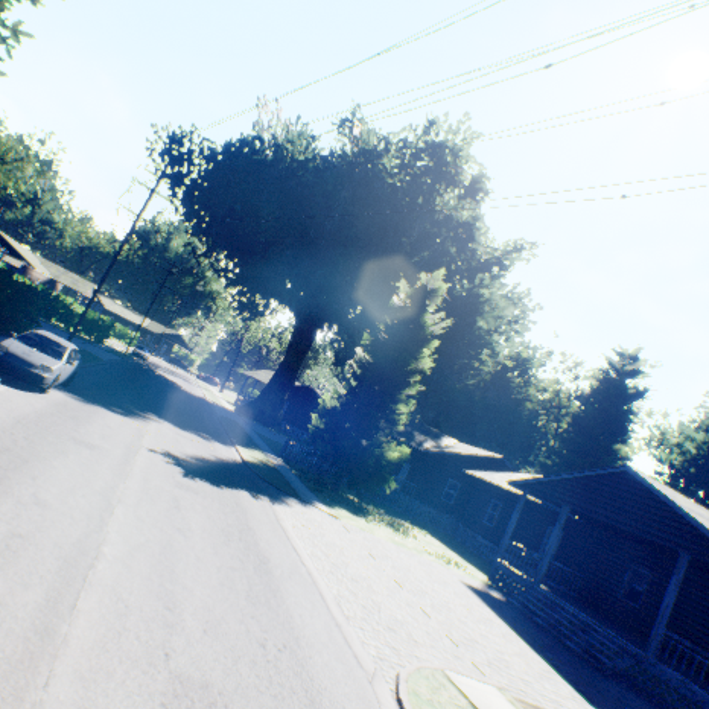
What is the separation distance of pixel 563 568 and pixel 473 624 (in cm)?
1311

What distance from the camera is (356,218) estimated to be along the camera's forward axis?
143ft

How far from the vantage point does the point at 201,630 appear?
619cm

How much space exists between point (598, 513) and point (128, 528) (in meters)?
18.2

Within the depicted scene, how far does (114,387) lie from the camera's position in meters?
24.1

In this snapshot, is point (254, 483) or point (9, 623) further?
point (254, 483)

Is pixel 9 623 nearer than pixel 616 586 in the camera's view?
Yes

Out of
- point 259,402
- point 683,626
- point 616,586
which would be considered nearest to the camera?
point 683,626

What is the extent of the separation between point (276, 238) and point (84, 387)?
27.9 m

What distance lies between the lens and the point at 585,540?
25913mm

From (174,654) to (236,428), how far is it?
94.3 feet

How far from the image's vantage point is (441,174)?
5761 centimetres

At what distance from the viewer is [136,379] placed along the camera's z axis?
3316 centimetres

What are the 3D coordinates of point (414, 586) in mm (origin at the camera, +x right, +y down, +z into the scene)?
(1699, 6808, 14650)

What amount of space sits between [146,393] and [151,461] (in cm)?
1663

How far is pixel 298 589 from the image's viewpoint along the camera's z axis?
9395mm

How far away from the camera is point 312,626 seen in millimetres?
8112

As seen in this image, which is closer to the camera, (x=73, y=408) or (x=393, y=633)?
(x=393, y=633)

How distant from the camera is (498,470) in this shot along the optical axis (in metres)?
37.6

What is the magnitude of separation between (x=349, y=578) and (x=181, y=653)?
6.74m

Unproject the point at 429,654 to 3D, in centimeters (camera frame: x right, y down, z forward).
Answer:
(138, 570, 952)

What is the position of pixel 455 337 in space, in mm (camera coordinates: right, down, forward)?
(11329, -2054, 57074)

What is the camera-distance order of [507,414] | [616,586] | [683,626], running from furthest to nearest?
1. [507,414]
2. [616,586]
3. [683,626]
